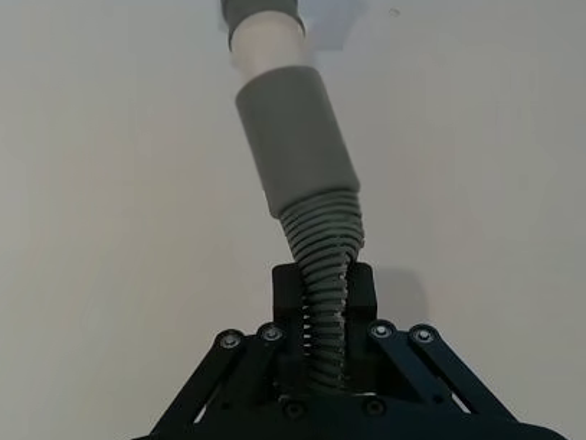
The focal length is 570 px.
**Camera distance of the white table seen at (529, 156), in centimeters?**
Approximately 33.0 centimeters

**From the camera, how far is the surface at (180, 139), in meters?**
Approximately 0.268 meters

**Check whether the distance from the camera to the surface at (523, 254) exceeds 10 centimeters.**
Yes

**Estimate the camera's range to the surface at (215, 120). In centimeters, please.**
Approximately 27.8 centimeters

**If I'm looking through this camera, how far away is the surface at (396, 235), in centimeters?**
Approximately 27.4 centimeters

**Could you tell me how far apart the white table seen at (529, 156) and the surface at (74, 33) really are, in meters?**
Approximately 0.264 meters

